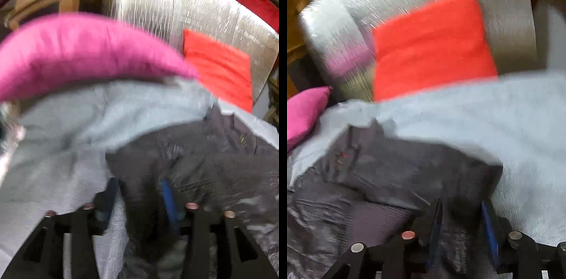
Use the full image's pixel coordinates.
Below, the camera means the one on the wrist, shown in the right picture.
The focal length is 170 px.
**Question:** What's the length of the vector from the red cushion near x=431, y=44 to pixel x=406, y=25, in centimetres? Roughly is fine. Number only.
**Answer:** 14

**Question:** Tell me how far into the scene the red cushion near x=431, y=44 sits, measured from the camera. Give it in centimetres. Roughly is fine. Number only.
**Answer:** 42

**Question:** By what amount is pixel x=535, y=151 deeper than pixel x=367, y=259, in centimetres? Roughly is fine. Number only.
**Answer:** 11

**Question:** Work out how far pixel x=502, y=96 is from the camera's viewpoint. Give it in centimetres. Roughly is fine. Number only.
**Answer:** 28

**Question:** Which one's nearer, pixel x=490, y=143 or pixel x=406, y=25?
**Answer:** pixel x=490, y=143

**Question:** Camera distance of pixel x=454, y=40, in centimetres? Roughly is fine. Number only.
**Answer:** 40

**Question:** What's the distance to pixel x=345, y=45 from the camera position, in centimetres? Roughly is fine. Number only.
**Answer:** 62

